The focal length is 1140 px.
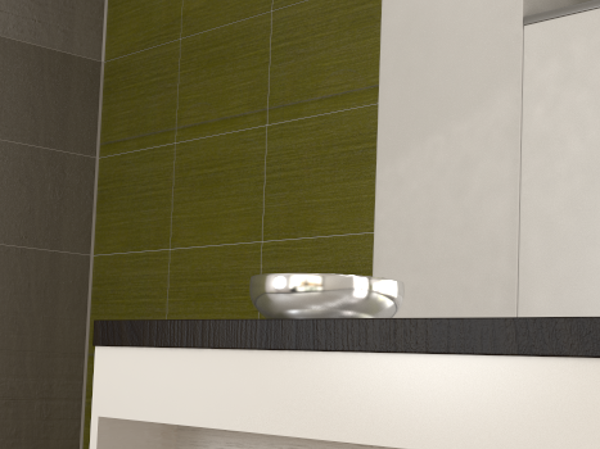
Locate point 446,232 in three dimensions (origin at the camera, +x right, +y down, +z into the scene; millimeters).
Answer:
(432, 26, 3412)

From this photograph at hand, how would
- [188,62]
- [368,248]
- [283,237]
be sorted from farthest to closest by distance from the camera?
[188,62], [283,237], [368,248]

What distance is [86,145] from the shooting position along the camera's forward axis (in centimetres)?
474

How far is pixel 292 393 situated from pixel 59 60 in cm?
311

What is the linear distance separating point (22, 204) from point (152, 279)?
24.2 inches

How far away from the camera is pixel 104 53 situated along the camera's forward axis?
484 cm

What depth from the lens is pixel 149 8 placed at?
464cm

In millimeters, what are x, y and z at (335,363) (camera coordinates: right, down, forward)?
(57, 223, 1820)

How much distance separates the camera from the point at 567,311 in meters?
3.09

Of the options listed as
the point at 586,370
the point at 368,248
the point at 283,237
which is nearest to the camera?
the point at 586,370

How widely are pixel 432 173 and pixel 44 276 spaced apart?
182cm

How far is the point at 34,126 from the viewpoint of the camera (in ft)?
15.0

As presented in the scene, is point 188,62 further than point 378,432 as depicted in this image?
Yes

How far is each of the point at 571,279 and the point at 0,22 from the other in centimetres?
255

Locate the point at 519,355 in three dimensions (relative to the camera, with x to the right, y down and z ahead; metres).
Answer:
(0.30, 0.18, 1.57)

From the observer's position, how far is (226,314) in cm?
407

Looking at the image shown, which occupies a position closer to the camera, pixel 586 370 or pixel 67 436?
pixel 586 370

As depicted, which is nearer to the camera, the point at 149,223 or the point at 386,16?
the point at 386,16

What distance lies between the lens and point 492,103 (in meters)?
3.35

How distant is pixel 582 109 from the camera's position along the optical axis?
10.3ft

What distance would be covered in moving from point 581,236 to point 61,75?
244cm

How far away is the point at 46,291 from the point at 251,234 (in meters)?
1.03

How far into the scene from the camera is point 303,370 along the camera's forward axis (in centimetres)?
187
